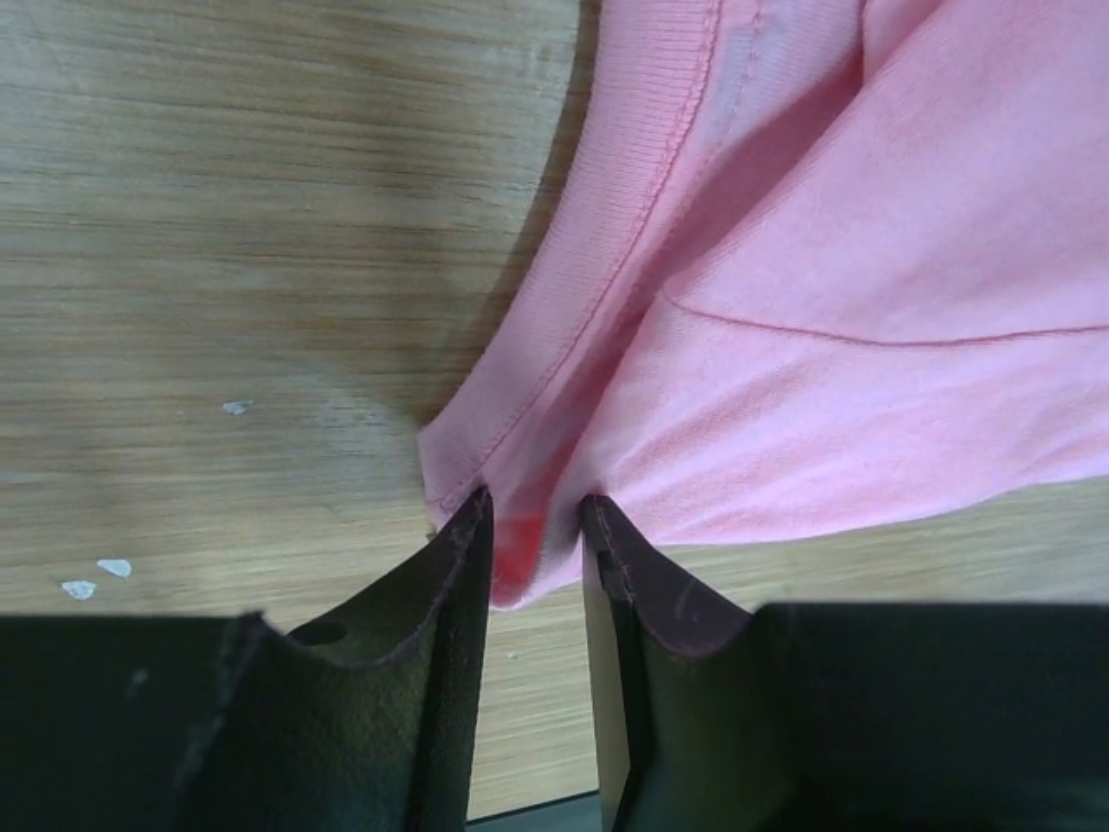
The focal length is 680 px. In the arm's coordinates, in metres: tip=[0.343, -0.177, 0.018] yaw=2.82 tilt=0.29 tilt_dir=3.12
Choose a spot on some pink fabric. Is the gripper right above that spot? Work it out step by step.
Pink fabric: at (810, 311)
Spot straight below the gripper: (540, 503)
Offset right in the picture ≈ 0.051 m
Offset up in the picture ≈ 0.043 m
Picture right, in the arm's axes = (cos(yaw), sin(yaw)) = (cos(2.82), sin(2.82)) = (-0.949, 0.316)
Picture up, in the arm's axes = (-sin(yaw), cos(yaw)) = (-0.316, -0.949)
Move = offset right × picture right + offset up × picture up = 0.051 × (-0.949, 0.316) + 0.043 × (-0.316, -0.949) = (-0.062, -0.025) m
Goal = tip + move = (0.343, -0.177) + (-0.062, -0.025) = (0.281, -0.202) m
Length of the move = √((-0.062)² + (-0.025)²) = 0.067 m
Lined up (within 0.02 m)? 0.067 ≥ 0.02, so no
